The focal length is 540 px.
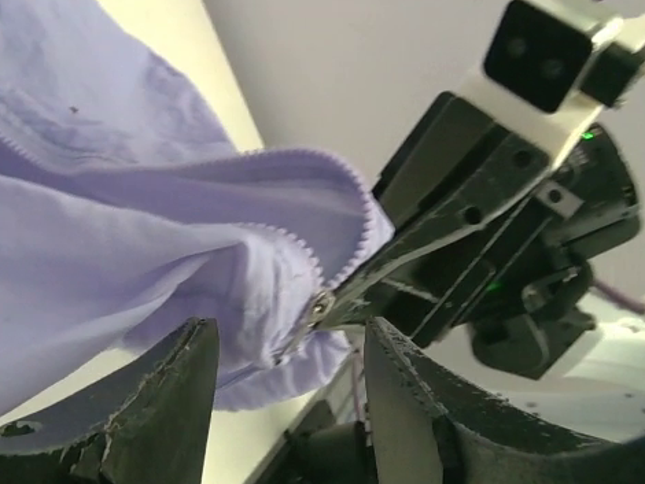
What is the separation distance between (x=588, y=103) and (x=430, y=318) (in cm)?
11.8

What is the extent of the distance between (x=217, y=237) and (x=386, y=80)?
2.064 ft

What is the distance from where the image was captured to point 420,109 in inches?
28.62

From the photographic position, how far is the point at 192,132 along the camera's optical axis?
423 millimetres

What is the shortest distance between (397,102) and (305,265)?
0.603 meters

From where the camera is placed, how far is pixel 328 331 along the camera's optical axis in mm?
192

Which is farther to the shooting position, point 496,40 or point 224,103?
point 224,103

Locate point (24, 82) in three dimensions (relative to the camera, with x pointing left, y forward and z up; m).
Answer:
(0.185, 0.324, 0.099)

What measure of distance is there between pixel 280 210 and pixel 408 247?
5.1 centimetres

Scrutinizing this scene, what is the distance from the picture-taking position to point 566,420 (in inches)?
17.21

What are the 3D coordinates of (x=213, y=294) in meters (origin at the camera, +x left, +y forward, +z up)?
(0.034, 0.165, -0.016)

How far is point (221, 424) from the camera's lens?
1.333 feet

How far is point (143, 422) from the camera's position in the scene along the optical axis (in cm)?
7.9

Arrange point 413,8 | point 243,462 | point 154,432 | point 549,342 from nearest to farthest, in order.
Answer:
1. point 154,432
2. point 549,342
3. point 243,462
4. point 413,8

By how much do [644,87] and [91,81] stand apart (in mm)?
608

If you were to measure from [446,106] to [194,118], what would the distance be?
24.8 cm

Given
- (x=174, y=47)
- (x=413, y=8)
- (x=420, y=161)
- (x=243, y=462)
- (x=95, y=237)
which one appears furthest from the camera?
(x=413, y=8)

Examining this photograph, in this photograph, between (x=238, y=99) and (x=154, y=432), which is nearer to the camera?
(x=154, y=432)

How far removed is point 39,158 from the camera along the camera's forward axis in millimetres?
264

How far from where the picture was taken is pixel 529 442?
0.067 metres

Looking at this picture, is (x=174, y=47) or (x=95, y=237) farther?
(x=174, y=47)

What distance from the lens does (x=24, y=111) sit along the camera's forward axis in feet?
0.914

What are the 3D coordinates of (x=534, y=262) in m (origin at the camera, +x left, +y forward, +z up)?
(-0.127, 0.330, -0.013)
